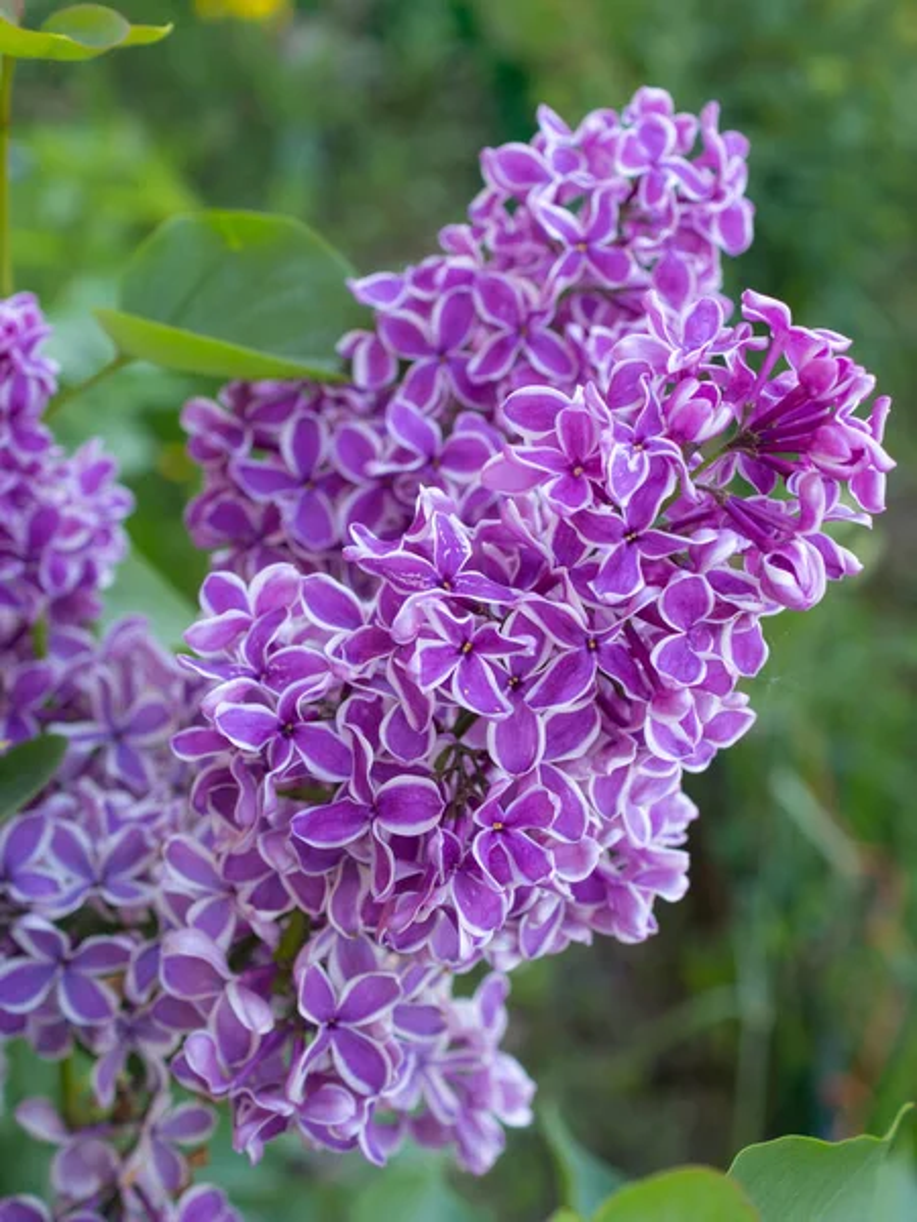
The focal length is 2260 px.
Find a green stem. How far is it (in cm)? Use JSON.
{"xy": [88, 383], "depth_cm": 37.6}
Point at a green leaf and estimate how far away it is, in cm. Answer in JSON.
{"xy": [235, 298], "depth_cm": 39.8}
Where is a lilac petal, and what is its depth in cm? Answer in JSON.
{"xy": [516, 740], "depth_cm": 29.9}
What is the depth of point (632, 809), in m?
0.32
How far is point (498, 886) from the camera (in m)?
0.30
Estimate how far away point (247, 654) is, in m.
0.31
